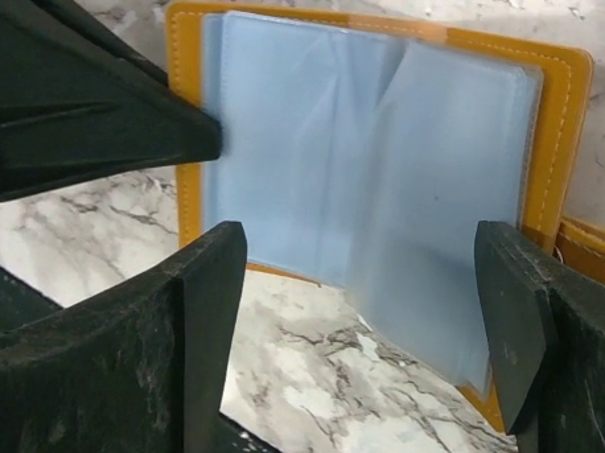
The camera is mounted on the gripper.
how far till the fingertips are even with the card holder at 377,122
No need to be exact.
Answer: about 0.04 metres
